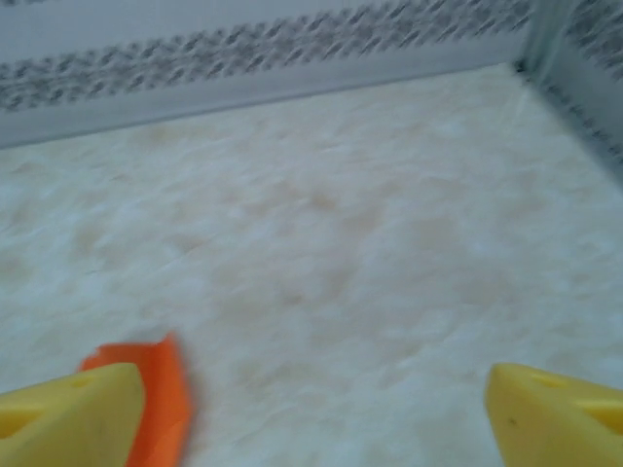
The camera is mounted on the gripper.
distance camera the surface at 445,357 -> Approximately 33.2 centimetres
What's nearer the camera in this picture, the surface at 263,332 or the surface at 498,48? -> The surface at 263,332
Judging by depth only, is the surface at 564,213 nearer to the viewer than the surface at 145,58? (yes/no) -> Yes
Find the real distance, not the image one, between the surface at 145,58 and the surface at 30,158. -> Approximately 21.5 centimetres
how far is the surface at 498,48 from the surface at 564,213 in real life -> Approximately 32.8 centimetres
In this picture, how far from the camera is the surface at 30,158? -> Approximately 53.4 centimetres
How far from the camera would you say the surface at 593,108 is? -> Approximately 52.4 centimetres
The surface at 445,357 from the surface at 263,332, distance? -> Approximately 16.4 centimetres
